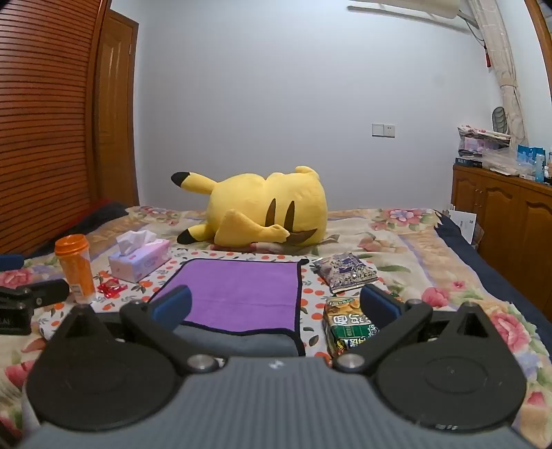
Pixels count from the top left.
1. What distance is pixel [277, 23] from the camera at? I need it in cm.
It's roughly 146.7 centimeters from the lens.
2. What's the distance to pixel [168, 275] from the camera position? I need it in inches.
I'd estimate 22.2 inches.
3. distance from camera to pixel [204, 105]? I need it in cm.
Around 173.0 centimeters.
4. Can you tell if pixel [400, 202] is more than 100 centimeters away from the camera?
yes
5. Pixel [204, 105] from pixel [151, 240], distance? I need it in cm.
Close to 148.8 centimeters.
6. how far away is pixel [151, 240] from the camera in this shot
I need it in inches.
Around 24.2 inches.
